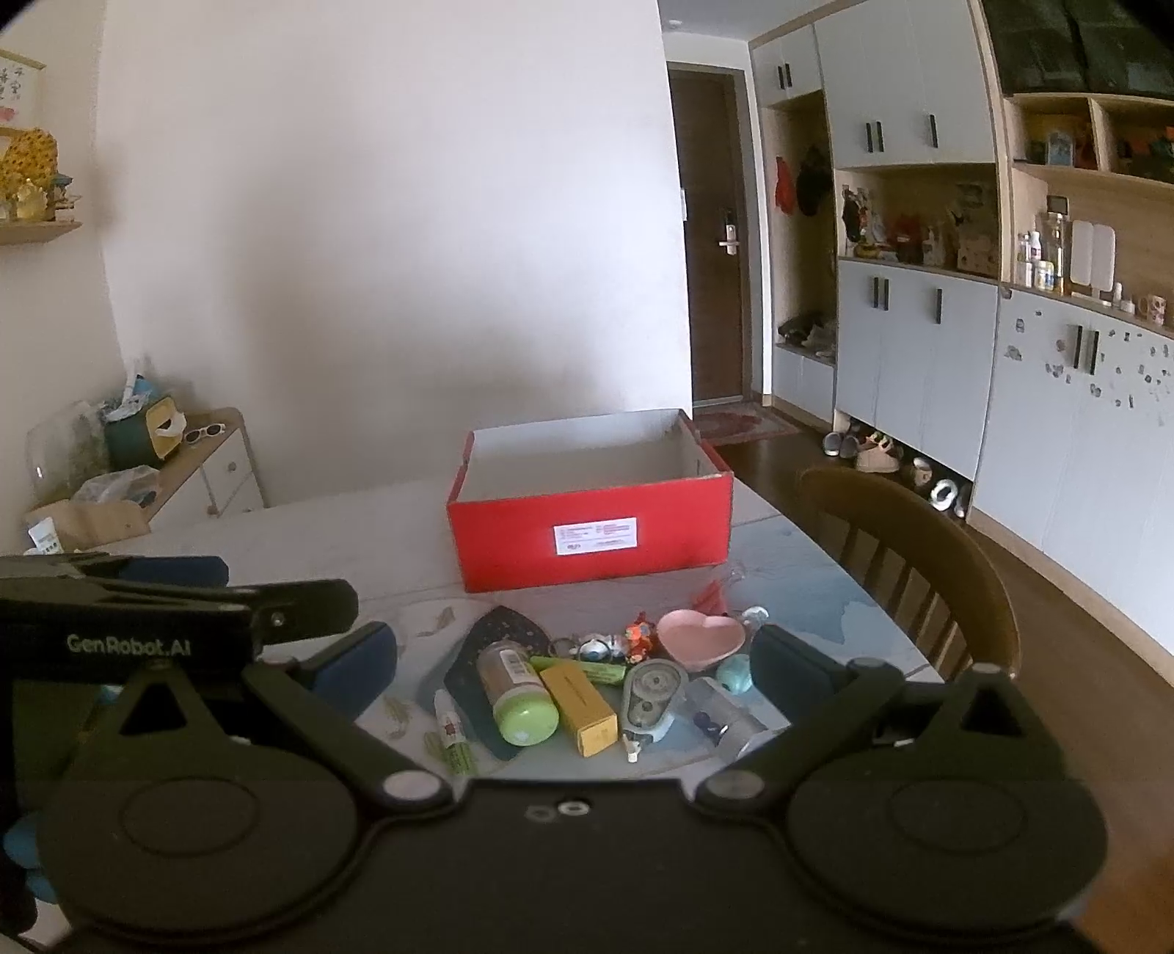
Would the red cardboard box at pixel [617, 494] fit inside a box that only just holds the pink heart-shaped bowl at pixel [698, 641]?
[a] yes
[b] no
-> [b]
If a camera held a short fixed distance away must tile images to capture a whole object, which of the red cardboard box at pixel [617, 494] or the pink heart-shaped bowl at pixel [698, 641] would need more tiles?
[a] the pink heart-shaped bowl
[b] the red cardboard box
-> [b]
